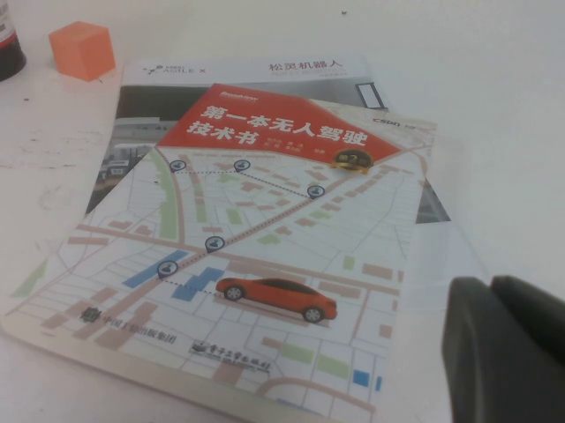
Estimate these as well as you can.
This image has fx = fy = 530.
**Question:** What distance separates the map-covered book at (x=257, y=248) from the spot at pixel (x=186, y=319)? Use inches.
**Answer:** 2.1 inches.

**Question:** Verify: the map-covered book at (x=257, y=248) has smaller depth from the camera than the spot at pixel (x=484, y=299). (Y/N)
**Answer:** N.

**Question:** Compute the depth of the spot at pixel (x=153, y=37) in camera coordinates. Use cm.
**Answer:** 50.1 centimetres.

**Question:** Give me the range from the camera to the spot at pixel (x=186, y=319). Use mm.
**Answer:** 244 millimetres.

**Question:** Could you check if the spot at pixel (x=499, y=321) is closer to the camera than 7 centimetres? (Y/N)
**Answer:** N.

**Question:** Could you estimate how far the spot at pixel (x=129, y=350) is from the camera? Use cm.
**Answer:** 23.5 centimetres.

